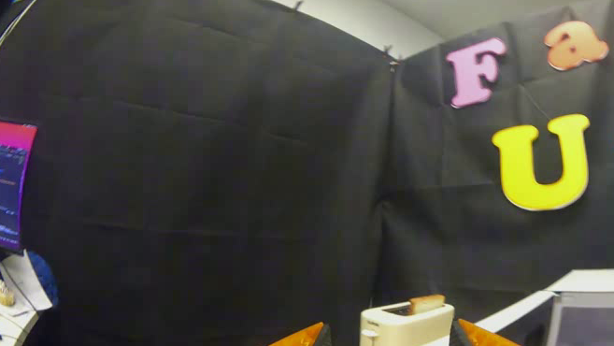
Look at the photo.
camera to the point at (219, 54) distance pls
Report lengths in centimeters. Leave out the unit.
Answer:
99.7
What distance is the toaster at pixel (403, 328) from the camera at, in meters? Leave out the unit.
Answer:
0.469
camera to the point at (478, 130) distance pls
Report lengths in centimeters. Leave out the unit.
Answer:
91.7
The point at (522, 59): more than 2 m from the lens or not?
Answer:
nope
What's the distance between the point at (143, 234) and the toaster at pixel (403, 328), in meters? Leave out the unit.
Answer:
0.733
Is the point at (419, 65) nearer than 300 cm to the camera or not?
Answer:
yep
